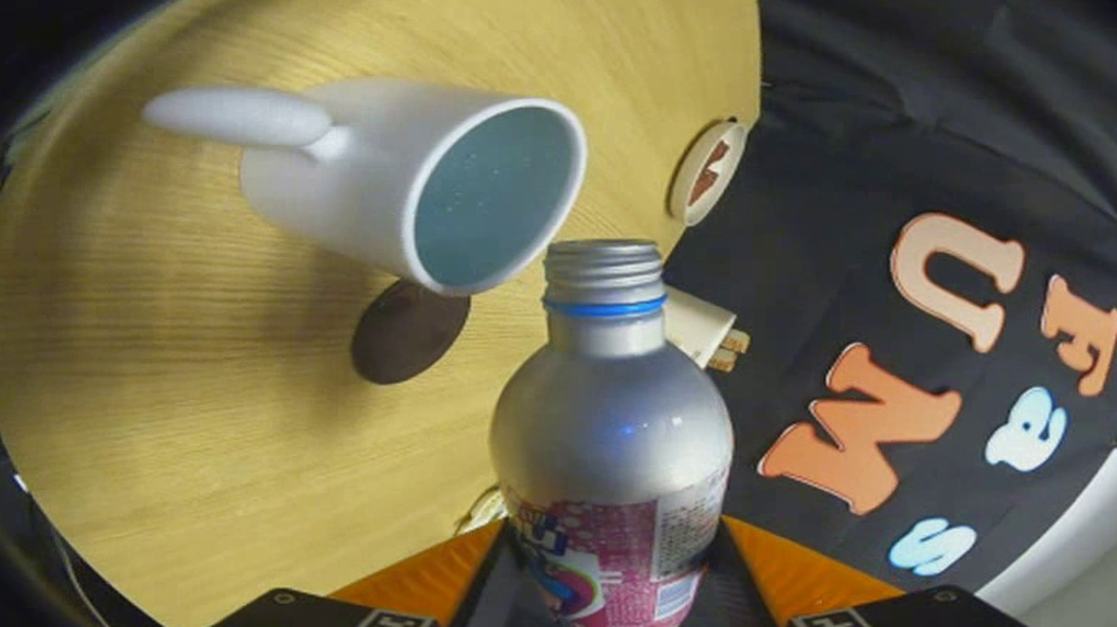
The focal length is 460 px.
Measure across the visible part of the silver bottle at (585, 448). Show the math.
True size ≈ 6.2 cm
Edges: (498, 474), (726, 407)
Size in the image = √((726 − 498)² + (474 − 407)²) = 238 px
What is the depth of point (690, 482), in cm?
10.7
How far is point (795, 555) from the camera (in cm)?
10.9
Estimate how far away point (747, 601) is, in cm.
9.2
